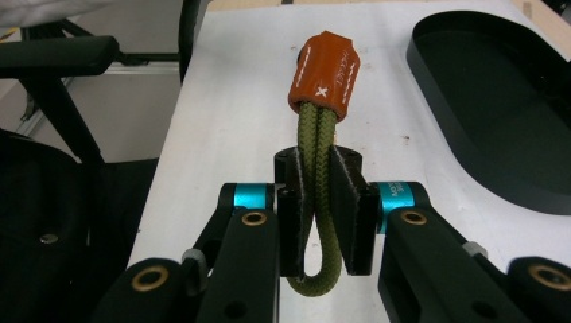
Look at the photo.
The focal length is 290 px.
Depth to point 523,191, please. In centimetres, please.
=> 24.1 centimetres
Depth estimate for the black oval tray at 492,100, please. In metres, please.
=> 0.335 metres
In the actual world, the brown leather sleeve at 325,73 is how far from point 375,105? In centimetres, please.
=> 26.2 centimetres
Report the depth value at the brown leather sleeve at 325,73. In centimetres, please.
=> 9.6 centimetres
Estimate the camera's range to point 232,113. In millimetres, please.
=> 341 millimetres
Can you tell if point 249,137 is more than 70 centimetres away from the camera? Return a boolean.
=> false
